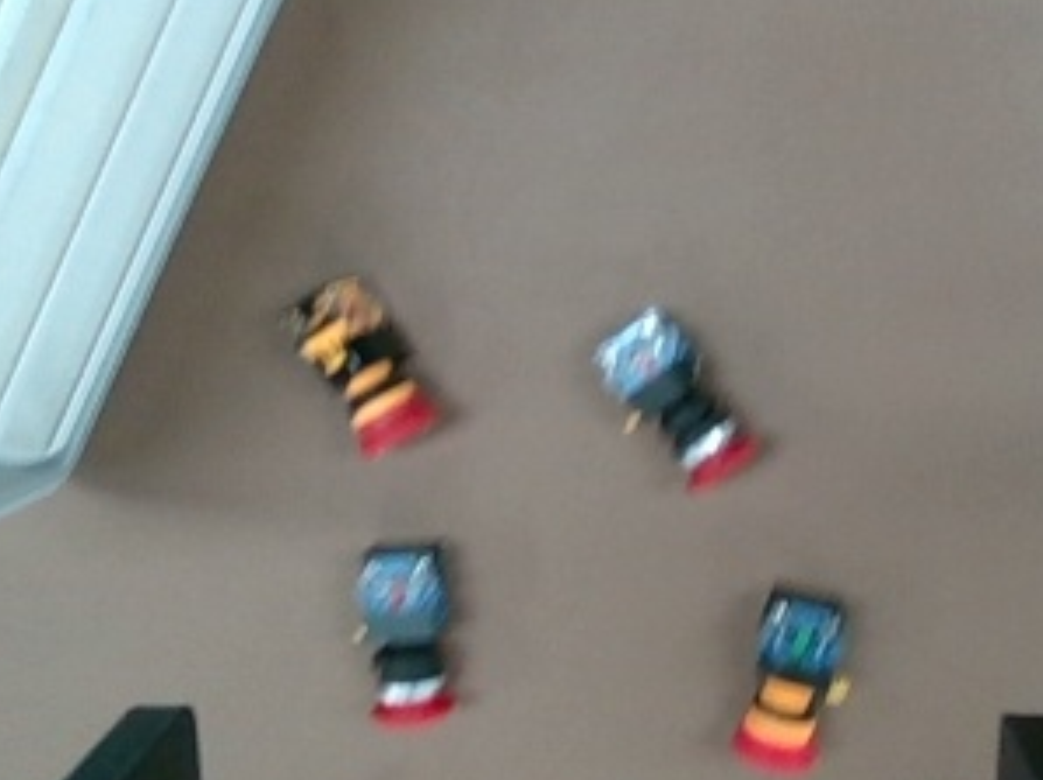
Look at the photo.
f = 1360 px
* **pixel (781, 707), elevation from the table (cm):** 3.0
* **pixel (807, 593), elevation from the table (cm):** 0.0
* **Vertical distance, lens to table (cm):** 61.1
